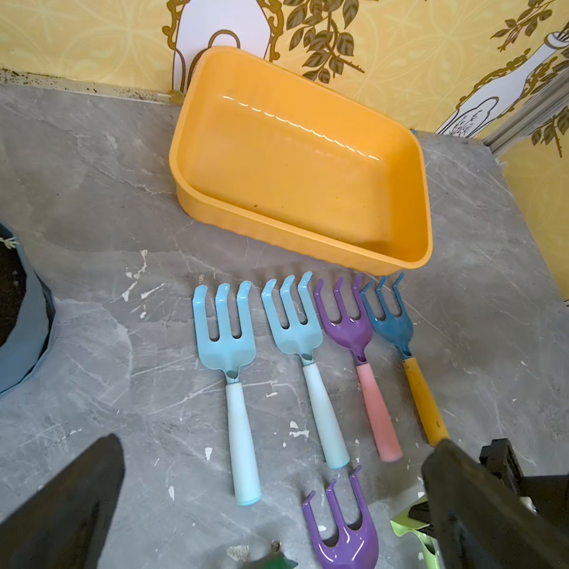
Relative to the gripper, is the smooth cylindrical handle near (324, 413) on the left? no
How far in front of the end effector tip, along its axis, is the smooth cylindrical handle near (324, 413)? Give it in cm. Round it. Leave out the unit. 19
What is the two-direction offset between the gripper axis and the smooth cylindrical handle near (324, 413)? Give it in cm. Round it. right 6, down 20
